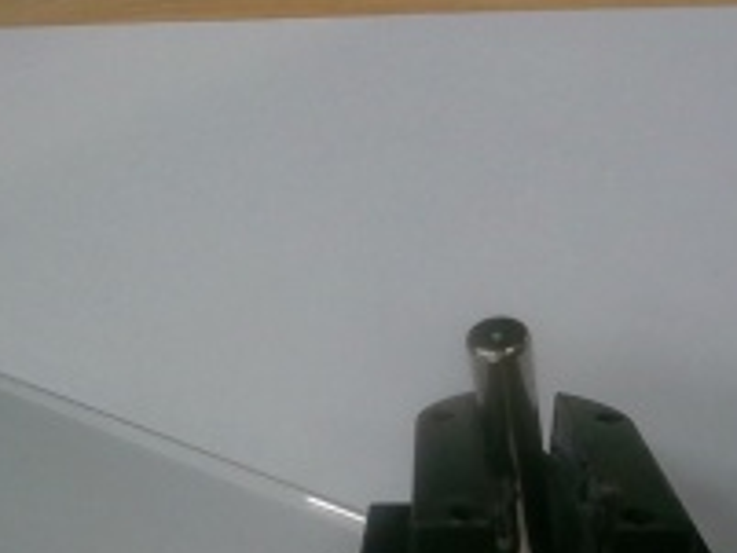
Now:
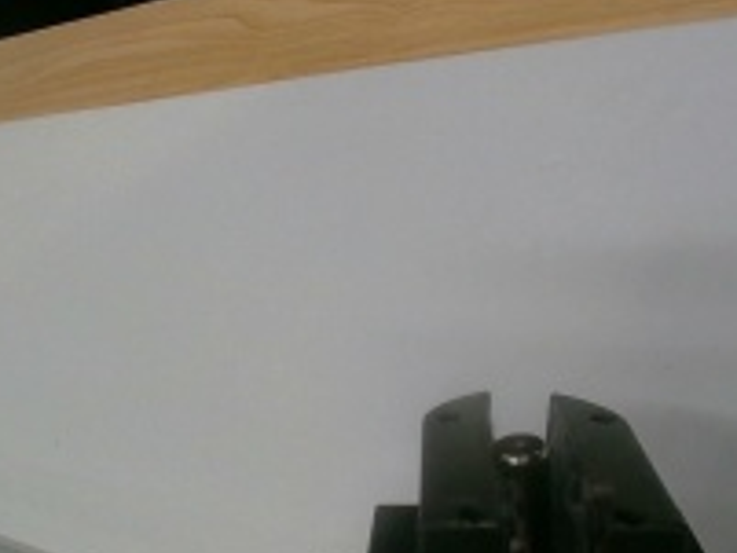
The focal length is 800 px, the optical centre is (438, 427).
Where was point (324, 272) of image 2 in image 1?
[389, 181]
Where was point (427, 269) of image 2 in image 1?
[493, 187]
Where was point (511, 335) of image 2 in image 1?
[569, 249]
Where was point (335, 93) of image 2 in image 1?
[423, 35]
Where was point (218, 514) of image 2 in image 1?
[246, 377]
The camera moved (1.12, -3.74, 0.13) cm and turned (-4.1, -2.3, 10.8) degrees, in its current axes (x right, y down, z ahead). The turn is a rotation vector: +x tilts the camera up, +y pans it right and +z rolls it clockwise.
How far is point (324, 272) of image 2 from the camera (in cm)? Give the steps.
Match in image 1: (389, 181)
Lens distortion: small
Without the rotation = (389, 181) rotated by (4.1, 2.3, -10.8) degrees = (369, 129)
Shift in y = 129 - 272 = -143 px
Pixels from centre = 129 - 427 = -298 px
Depth = (focal length * move down - pixels from centre * move ahead) / shift = (800 * (-3.74) - (-298) * 0.13) / (-143) = (-2992 - (-38.74)) / (-143) = -2953.26 / (-143) = 20.7 cm
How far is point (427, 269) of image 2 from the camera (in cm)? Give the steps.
Match in image 1: (493, 187)
Lens distortion: small
Without the rotation = (493, 187) rotated by (4.1, 2.3, -10.8) degrees = (474, 113)
Shift in y = 113 - 269 = -156 px
Pixels from centre = 113 - 427 = -314 px
Depth = (focal length * move down - pixels from centre * move ahead) / shift = (800 * (-3.74) - (-314) * 0.13) / (-156) = (-2992 - (-40.82)) / (-156) = -2951.18 / (-156) = 18.9 cm
